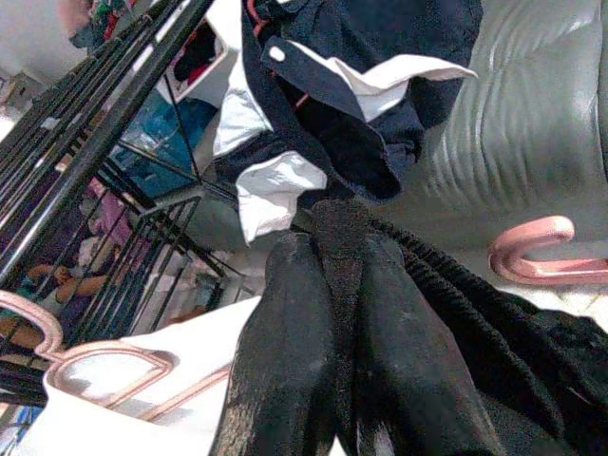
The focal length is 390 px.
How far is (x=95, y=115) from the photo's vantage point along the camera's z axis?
398 millimetres

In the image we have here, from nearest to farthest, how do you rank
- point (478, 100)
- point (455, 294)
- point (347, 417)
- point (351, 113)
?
point (347, 417) < point (455, 294) < point (351, 113) < point (478, 100)

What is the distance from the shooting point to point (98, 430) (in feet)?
0.92

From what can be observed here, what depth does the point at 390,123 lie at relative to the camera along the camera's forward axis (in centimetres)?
44.3

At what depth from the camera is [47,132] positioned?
47.2 cm

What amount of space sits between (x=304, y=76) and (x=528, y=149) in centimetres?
31.8

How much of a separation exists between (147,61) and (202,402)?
0.933 feet

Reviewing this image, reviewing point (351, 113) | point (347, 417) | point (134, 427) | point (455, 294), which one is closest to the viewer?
point (347, 417)

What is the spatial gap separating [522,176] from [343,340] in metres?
0.55

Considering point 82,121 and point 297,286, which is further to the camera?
point 82,121

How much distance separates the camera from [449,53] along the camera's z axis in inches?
18.66

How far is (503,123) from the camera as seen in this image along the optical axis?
0.53 meters

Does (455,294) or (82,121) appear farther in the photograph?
(82,121)

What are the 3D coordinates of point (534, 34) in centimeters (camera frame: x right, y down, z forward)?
(35.7, -30.3, 60.6)

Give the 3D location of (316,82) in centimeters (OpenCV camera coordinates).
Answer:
(0.8, -15.1, 40.3)

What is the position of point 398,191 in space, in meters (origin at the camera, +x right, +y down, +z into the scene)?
(0.106, -0.041, 0.457)

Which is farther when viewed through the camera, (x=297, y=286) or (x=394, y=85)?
(x=394, y=85)

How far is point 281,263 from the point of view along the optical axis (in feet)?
0.24

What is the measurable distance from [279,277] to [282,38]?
395mm

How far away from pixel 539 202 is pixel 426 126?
209 millimetres

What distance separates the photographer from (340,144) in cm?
45.1

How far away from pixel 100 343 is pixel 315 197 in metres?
0.33

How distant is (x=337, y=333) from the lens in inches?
2.62
